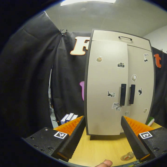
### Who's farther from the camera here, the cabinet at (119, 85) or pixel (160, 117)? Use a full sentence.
Comparing how far the cabinet at (119, 85) and pixel (160, 117) are from the camera, the farther is pixel (160, 117).

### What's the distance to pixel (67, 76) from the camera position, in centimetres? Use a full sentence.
From where the picture was taken, pixel (67, 76) is about 80.6 cm away.

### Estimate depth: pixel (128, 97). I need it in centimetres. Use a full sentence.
From where the picture was taken, pixel (128, 97) is about 40.0 cm away.

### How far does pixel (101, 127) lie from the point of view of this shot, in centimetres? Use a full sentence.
Looking through the camera, pixel (101, 127) is about 43.6 cm away.

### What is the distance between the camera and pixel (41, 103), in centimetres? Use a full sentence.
In camera coordinates, pixel (41, 103) has a depth of 67.4 cm.

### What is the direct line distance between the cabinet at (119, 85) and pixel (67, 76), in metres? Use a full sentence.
The cabinet at (119, 85) and pixel (67, 76) are 0.568 m apart.

